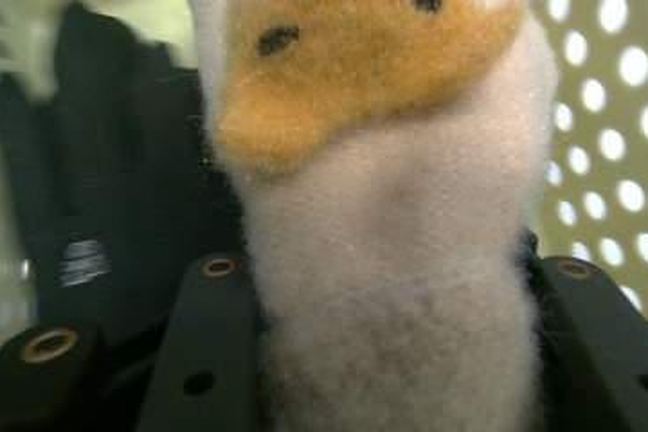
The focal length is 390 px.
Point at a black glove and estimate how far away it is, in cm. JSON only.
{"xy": [128, 211], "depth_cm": 13.3}
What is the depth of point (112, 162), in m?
0.136
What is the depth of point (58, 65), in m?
0.151
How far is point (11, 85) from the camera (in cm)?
14.4
